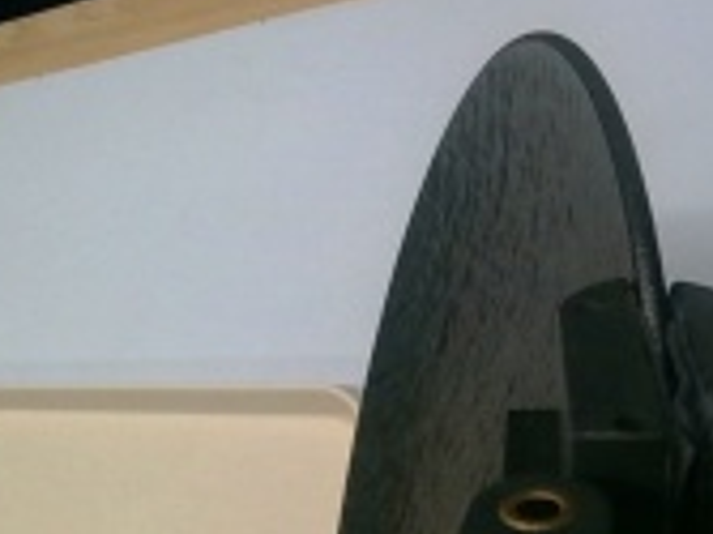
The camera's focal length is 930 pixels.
Input: Order the surface at (382, 23) and the surface at (215, 523) by distance to the camera: which is closest? Answer in a sentence.
Output: For the surface at (382, 23) versus the surface at (215, 523), closer to the camera is the surface at (215, 523).
Input: Order the surface at (198, 96) and the surface at (638, 382) by distance to the camera: which is closest? Answer in a sentence.
Output: For the surface at (198, 96) versus the surface at (638, 382), closer to the camera is the surface at (638, 382).
Input: Order the surface at (642, 348) and the surface at (177, 454) by distance to the camera: which is closest? Answer in a sentence.
Output: For the surface at (642, 348) versus the surface at (177, 454), closer to the camera is the surface at (642, 348).
